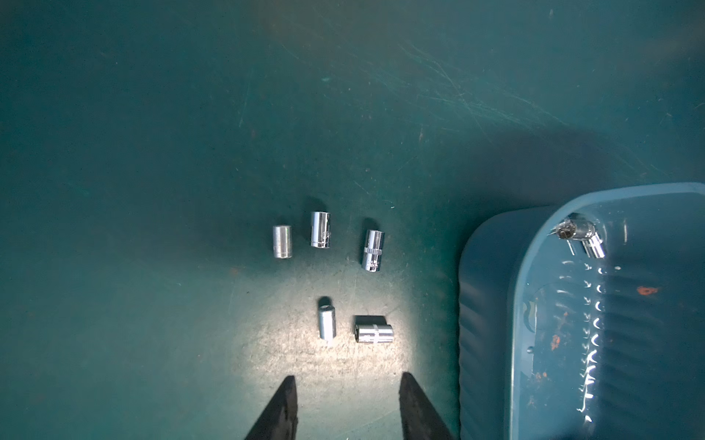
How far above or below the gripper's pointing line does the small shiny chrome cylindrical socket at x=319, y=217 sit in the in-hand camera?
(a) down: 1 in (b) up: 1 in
b
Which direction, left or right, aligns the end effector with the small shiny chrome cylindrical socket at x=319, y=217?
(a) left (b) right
a
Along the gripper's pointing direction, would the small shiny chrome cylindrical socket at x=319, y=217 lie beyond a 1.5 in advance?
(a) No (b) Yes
b
